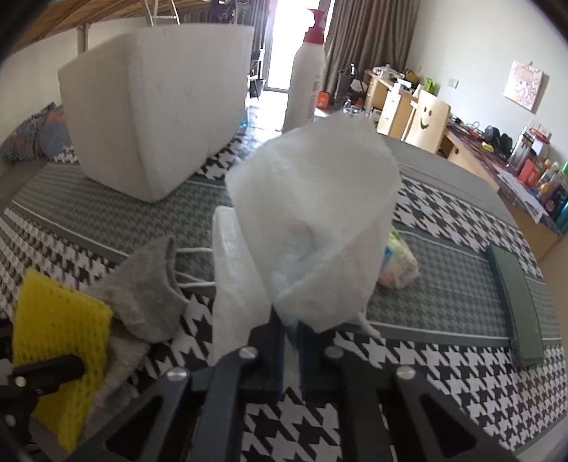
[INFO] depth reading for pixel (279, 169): 0.095 m.
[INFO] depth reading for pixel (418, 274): 0.178 m.
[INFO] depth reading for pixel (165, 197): 0.208 m.
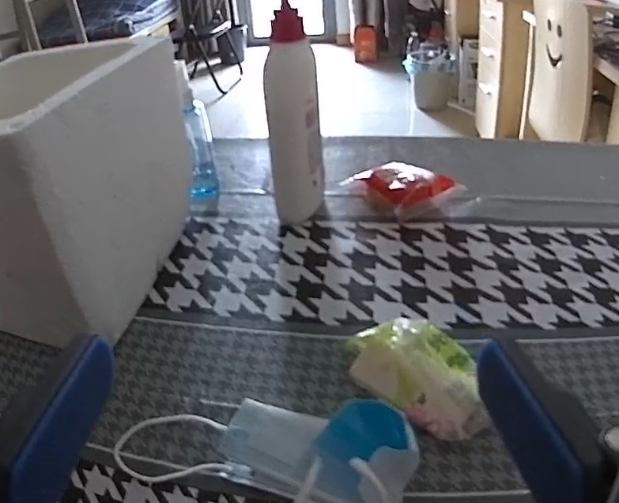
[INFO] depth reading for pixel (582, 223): 0.381 m.
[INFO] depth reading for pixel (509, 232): 0.379 m.
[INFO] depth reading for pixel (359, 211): 0.418 m.
